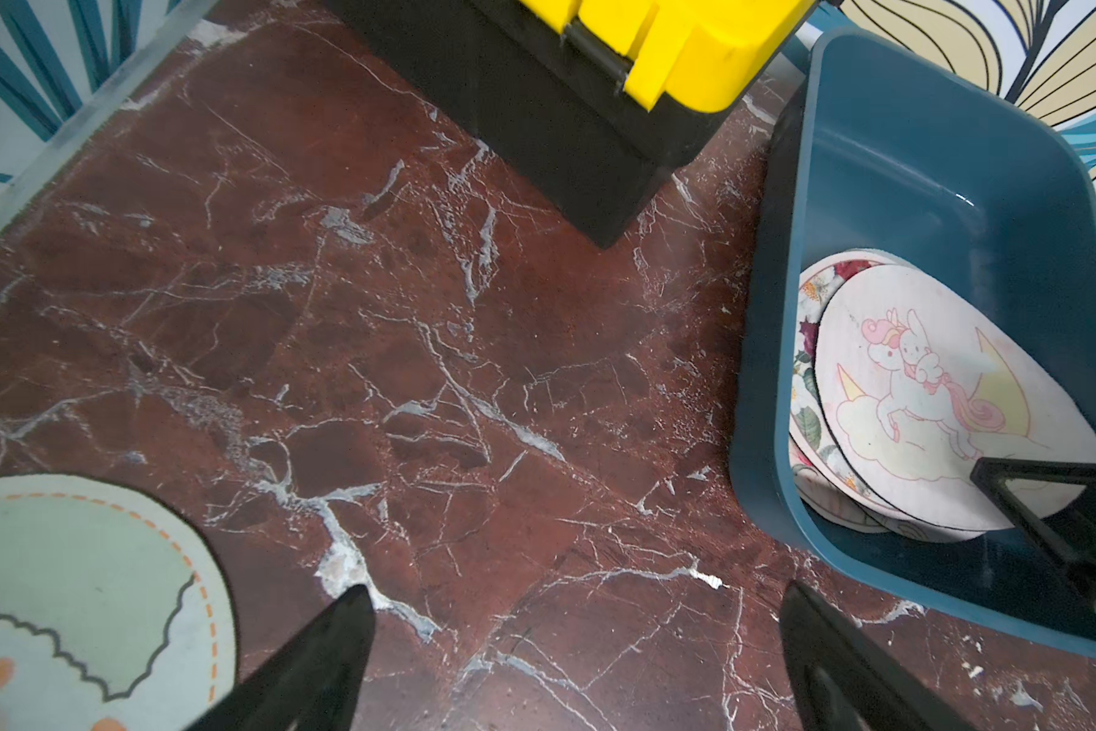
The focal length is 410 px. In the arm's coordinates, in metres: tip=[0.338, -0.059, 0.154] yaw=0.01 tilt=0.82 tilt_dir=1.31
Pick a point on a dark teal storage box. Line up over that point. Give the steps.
Dark teal storage box: at (879, 190)
Going straight down, the gripper lands at: (506, 545)
Error right in the image ≈ 0.308 m
Error up in the image ≈ 0.262 m
Image right, in the arm's axes = (cos(yaw), sin(yaw)) = (cos(0.01), sin(0.01)) = (1.000, 0.010)
Image up, in the arm's axes = (-sin(yaw), cos(yaw)) = (-0.010, 1.000)
Move = error right × image right + error up × image up = 0.308 × (1.000, 0.010) + 0.262 × (-0.010, 1.000) = (0.305, 0.265) m
Goal = tip + move = (0.338, -0.059) + (0.305, 0.265) = (0.643, 0.206) m
Distance to move = √(0.305² + 0.265²) = 0.404 m
Lined up before moving (within 0.02 m)? 0.404 ≥ 0.02, so no
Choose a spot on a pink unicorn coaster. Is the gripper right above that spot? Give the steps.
Pink unicorn coaster: at (931, 394)
Going straight down, the gripper lands at: (506, 545)
Error right in the image ≈ 0.286 m
Error up in the image ≈ 0.086 m
Image right, in the arm's axes = (cos(yaw), sin(yaw)) = (cos(0.01), sin(0.01)) = (1.000, 0.010)
Image up, in the arm's axes = (-sin(yaw), cos(yaw)) = (-0.010, 1.000)
Move = error right × image right + error up × image up = 0.286 × (1.000, 0.010) + 0.086 × (-0.010, 1.000) = (0.285, 0.089) m
Goal = tip + move = (0.338, -0.059) + (0.285, 0.089) = (0.623, 0.030) m
Distance to move = √(0.285² + 0.089²) = 0.299 m
Lined up (within 0.02 m)? 0.299 ≥ 0.02, so no
